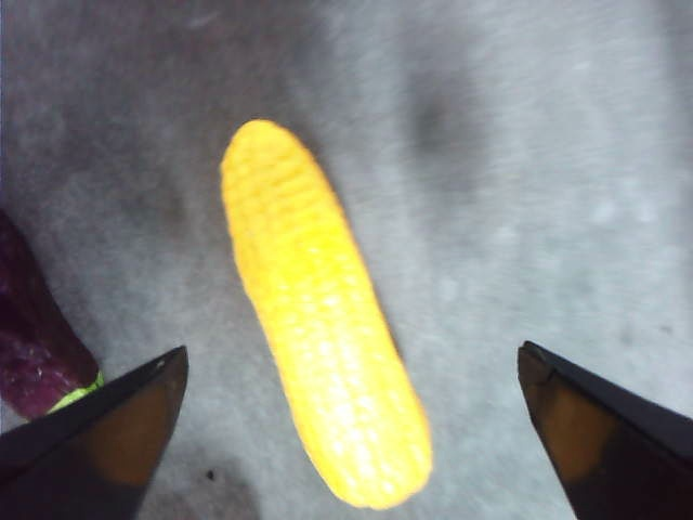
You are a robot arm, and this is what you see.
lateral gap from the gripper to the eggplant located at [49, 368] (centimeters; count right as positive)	-8.9
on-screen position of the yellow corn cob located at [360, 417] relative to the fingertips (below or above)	below
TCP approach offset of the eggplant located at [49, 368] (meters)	0.009
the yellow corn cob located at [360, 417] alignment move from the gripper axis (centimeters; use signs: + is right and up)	[0.2, -3.0]
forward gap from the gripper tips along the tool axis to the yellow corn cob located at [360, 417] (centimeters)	1.5
